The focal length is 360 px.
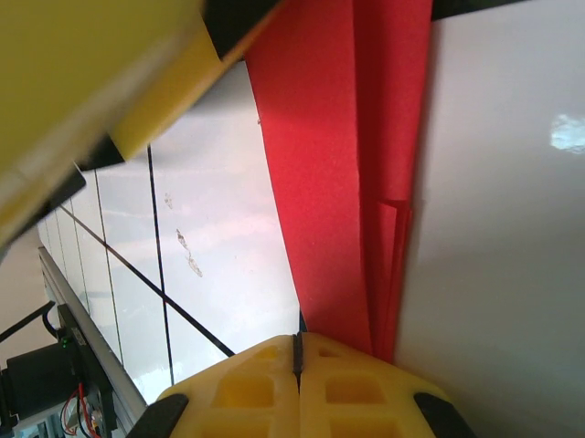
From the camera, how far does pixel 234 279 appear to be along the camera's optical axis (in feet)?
0.397

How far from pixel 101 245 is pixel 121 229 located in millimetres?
62

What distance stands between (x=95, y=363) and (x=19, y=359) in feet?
0.300

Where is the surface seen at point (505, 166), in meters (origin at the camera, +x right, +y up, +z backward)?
(0.032, 0.008, -0.054)

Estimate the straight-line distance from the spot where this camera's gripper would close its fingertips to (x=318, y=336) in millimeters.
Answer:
9

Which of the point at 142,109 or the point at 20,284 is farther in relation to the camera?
the point at 20,284

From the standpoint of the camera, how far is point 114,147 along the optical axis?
88mm

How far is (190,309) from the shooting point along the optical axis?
154 mm

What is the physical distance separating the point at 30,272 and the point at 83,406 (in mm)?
349

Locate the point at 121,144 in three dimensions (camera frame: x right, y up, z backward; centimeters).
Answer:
(-4.2, 1.9, -8.8)

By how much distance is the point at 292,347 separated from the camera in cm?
8.2

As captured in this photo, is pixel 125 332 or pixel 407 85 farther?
pixel 125 332

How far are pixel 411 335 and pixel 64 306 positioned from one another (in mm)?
499

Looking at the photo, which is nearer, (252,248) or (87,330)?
(252,248)

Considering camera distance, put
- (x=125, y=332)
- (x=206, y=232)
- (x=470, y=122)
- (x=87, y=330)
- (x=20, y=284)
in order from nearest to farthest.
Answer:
(x=470, y=122), (x=206, y=232), (x=125, y=332), (x=87, y=330), (x=20, y=284)

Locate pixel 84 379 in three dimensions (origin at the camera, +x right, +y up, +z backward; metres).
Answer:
(-0.216, -0.163, -0.372)

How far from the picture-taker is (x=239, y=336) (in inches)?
4.93

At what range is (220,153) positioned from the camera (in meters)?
0.113

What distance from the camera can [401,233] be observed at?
0.225ft

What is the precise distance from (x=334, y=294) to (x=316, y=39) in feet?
0.178

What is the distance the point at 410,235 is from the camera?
0.068 m

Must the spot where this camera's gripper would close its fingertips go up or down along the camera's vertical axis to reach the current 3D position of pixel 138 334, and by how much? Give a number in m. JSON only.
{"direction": "down", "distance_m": 0.036}

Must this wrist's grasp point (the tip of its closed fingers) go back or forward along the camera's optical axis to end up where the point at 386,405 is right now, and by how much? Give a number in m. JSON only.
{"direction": "back", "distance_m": 0.033}

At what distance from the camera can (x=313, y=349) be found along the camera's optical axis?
0.081 metres

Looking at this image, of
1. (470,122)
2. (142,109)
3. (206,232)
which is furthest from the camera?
(206,232)

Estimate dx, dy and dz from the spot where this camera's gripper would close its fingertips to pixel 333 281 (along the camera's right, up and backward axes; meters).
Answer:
(0.007, 0.021, 0.010)

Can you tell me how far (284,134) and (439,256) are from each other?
0.044 meters
